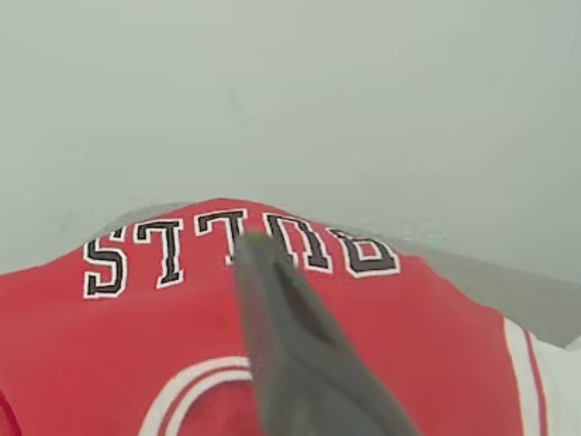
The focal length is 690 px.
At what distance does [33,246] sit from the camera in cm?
77.8

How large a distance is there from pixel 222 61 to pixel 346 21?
0.115m

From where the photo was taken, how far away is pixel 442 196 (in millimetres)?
659

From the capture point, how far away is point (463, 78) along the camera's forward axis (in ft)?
2.050

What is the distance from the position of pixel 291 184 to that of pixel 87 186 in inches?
8.93

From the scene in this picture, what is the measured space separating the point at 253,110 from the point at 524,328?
35.7 cm

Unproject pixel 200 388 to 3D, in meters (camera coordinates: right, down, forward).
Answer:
(-0.030, 0.060, 0.238)

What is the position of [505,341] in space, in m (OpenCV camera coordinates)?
(0.098, 0.059, 0.359)

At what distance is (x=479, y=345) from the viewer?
33.3 cm

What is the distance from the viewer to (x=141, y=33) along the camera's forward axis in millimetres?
666

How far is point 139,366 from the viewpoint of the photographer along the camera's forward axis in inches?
9.78

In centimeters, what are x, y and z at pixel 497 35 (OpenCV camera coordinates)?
(15.9, -14.5, 61.0)

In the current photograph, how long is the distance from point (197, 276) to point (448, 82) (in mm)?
393

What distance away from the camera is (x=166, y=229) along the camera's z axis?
0.346 metres

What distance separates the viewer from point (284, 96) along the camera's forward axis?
660mm

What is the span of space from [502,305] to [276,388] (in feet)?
1.234

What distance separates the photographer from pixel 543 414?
0.327 m
